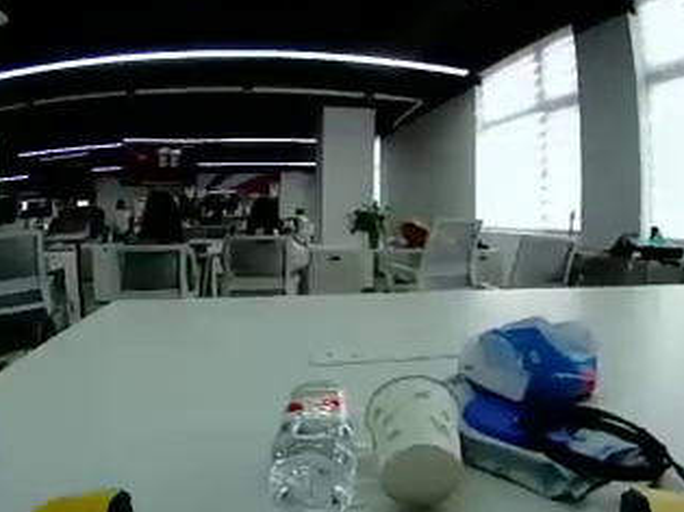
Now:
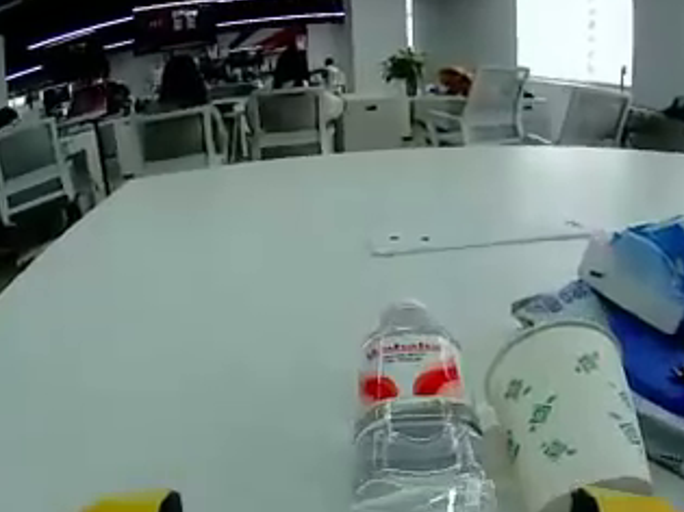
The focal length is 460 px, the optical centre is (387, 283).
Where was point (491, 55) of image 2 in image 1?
[451, 208]
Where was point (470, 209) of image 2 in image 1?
[396, 337]
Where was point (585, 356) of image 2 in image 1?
[420, 392]
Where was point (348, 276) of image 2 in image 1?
[292, 376]
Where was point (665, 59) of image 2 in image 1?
[611, 199]
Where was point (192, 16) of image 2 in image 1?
[175, 154]
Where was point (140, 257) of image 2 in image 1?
[132, 354]
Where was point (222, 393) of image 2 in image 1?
[196, 432]
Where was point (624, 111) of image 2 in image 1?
[570, 254]
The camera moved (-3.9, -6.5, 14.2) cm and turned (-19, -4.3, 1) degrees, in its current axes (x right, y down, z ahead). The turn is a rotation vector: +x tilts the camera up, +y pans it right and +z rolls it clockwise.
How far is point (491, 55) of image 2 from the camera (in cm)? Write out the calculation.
Same point in image 1: (451, 208)
Lens distortion: too large to triangulate
Depth by eye ≈ 424.0 cm
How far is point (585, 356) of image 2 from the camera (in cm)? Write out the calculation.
Same point in image 1: (420, 392)
Lens distortion: too large to triangulate
Depth by eye ≈ 18.8 cm
